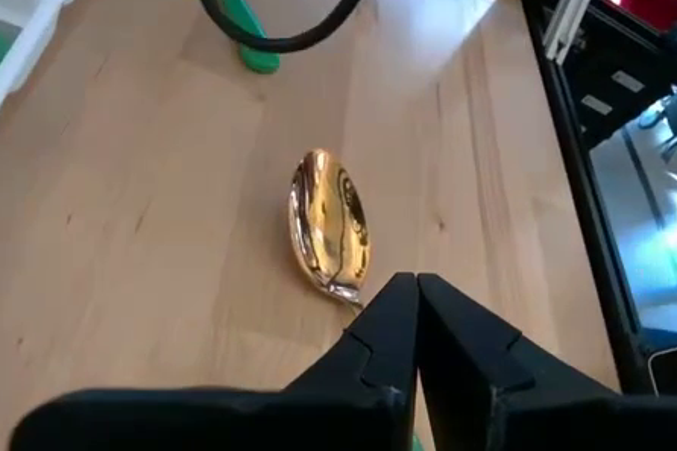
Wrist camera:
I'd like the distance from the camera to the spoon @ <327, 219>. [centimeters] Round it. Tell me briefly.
In this image, the depth of the spoon @ <327, 219> is roughly 21 centimeters.

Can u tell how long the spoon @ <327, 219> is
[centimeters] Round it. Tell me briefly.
Measured along its longest side, the spoon @ <327, 219> is about 7 centimeters.

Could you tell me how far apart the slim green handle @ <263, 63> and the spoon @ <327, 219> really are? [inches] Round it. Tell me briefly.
The distance from the slim green handle @ <263, 63> to the spoon @ <327, 219> is 4 inches.

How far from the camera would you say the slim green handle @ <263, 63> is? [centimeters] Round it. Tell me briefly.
From where the picture was taken, the slim green handle @ <263, 63> is about 27 centimeters away.

